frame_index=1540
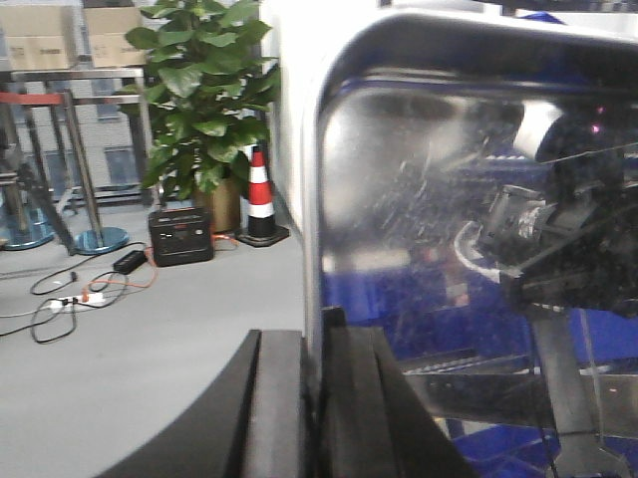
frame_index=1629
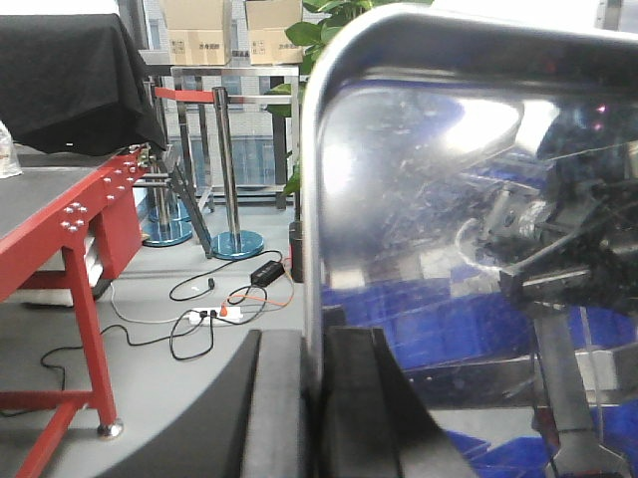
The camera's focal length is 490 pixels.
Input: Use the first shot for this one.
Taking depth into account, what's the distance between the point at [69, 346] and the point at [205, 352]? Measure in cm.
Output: I get 52 centimetres.
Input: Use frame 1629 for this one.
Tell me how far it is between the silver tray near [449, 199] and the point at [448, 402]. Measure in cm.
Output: Straight line: 11 centimetres.
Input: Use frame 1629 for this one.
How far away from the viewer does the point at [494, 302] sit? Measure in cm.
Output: That's 23 centimetres.
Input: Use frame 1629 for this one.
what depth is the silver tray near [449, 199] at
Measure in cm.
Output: About 17 centimetres.
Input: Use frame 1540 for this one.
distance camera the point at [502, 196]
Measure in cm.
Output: Looks like 25 centimetres.
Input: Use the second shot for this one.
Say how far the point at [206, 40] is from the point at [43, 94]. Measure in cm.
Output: Roughly 95 centimetres in a straight line.
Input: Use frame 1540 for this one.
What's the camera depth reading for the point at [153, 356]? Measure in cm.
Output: 180 centimetres or so.
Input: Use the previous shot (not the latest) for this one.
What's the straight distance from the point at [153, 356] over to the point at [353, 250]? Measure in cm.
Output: 176 centimetres or so.
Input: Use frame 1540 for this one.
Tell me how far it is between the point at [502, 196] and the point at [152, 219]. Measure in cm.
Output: Around 232 centimetres.
